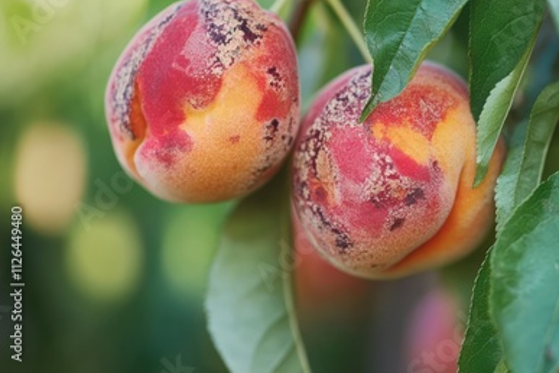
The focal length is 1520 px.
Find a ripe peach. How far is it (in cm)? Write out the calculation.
Pixel: (392, 175)
Opposite edges: (380, 276), (423, 64)
Size in pixels = √((423 − 380)² + (276 − 64)²) = 216 px
Physical size ≈ 7.1 cm
Distance = focal length × physical size / size in pixels = 1520 × 7.1 / 216 = 50.0 cm
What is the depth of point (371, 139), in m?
0.49
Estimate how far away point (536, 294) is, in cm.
40.6
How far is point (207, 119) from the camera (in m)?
0.50
